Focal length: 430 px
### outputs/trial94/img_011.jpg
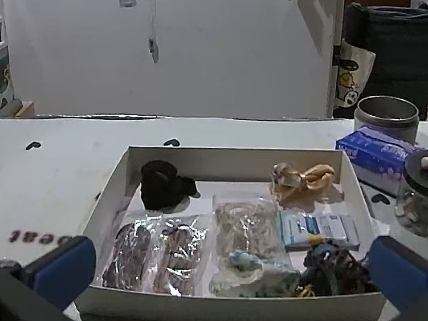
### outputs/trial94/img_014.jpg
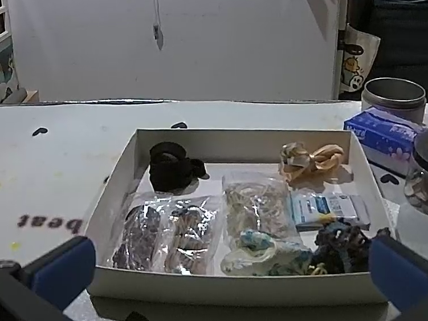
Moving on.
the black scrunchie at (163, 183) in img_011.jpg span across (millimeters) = 79
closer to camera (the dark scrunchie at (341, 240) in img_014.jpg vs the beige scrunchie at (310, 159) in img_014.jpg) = dark scrunchie
